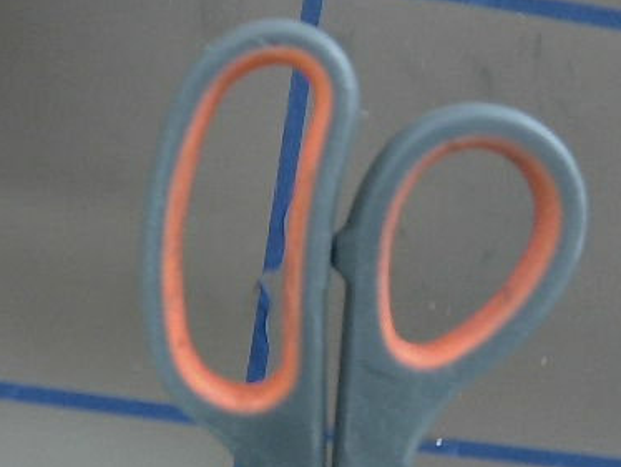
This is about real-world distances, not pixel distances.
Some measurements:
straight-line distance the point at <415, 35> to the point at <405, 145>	28 centimetres
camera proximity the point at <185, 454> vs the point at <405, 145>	the point at <405, 145>
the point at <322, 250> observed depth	14 centimetres
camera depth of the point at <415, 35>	40 centimetres
